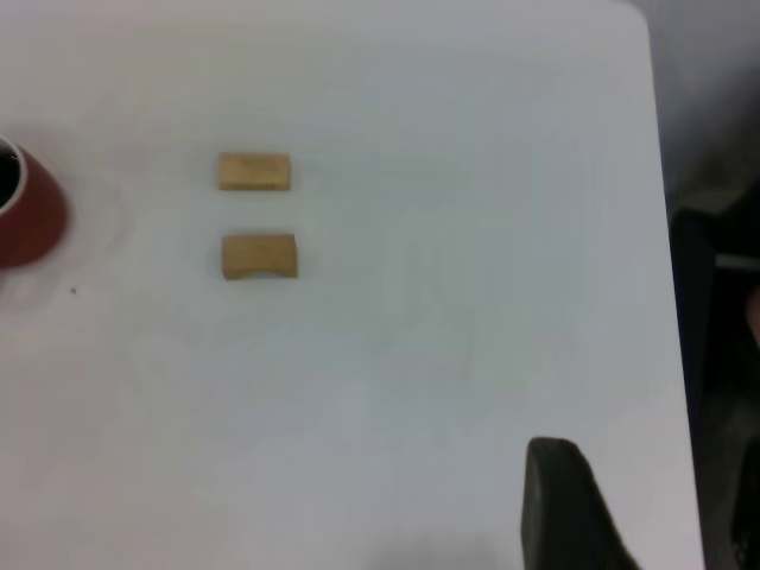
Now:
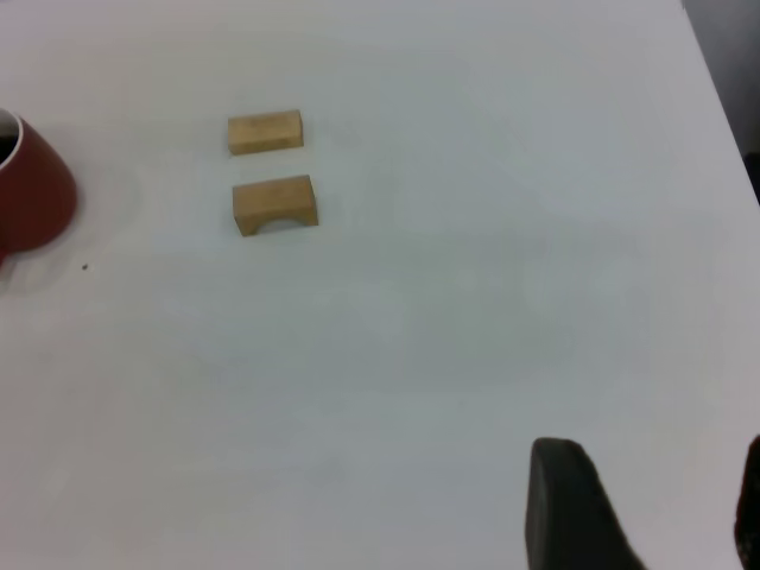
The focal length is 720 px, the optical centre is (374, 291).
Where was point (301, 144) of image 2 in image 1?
[287, 187]
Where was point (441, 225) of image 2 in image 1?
[406, 292]
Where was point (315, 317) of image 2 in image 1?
[285, 369]
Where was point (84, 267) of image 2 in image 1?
[73, 291]
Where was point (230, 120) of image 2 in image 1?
[222, 155]
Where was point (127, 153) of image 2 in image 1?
[118, 172]
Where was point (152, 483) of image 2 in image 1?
[130, 510]
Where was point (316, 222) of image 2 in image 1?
[296, 275]
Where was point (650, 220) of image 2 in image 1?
[586, 313]
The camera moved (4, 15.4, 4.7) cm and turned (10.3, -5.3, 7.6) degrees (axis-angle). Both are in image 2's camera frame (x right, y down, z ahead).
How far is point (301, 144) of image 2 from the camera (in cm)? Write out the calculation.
Same point in image 1: (287, 187)
Lens distortion: small
Without the rotation = (287, 187) rotated by (-10.3, 5.3, -7.6) degrees = (350, 325)
Disparity in y = 325 − 144 = 181 px
Pixels from centre = 325 − 291 = 34 px
Depth = (focal length × move down − pixels from centre × move ahead) / disparity = (720 × 15.4 − 34 × 4.7) / 181 = (11088 − 159.8) / 181 = 10928.2 / 181 = 60.4 cm
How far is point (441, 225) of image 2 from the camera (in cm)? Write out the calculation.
Same point in image 1: (406, 292)
Lens distortion: small
Without the rotation = (406, 292) rotated by (-10.3, 5.3, -7.6) degrees = (483, 414)
Disparity in y = 414 − 225 = 189 px
Pixels from centre = 414 − 291 = 123 px
Depth = (focal length × move down − pixels from centre × move ahead) / disparity = (720 × 15.4 − 123 × 4.7) / 189 = (11088 − 578.1) / 189 = 10509.9 / 189 = 55.6 cm
